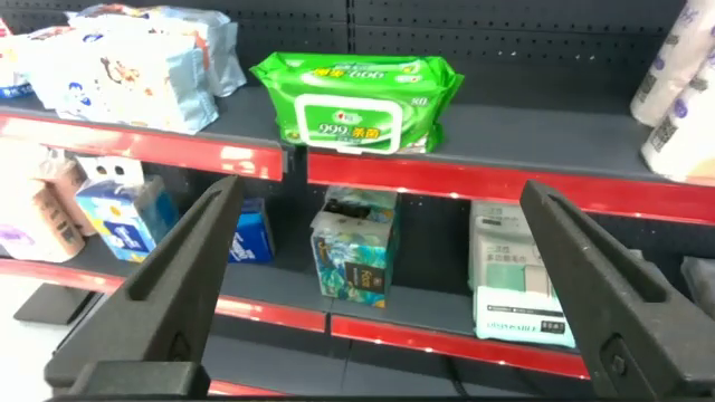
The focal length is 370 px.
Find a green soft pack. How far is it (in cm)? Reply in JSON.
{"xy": [361, 104], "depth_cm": 38.3}
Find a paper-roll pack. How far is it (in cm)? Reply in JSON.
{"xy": [688, 42], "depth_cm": 41.3}
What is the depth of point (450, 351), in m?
0.679
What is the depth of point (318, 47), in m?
0.667
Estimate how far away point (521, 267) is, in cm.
69.5
